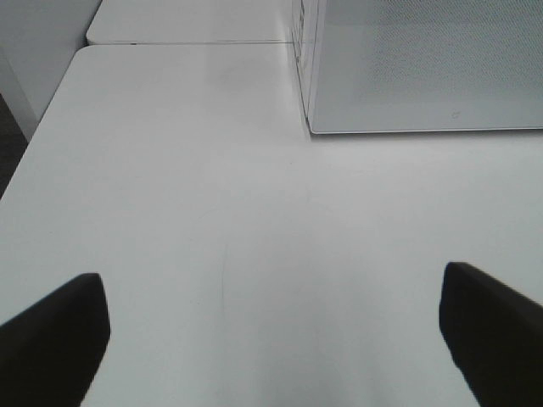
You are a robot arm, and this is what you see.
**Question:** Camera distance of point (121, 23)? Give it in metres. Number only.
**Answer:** 0.738

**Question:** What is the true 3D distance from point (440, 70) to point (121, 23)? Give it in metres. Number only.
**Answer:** 0.546

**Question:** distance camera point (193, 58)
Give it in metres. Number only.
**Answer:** 0.665

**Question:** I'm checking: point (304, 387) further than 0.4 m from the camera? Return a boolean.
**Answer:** False

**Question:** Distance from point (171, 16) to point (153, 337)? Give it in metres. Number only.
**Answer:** 0.591

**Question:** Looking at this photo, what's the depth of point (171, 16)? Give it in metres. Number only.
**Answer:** 0.756

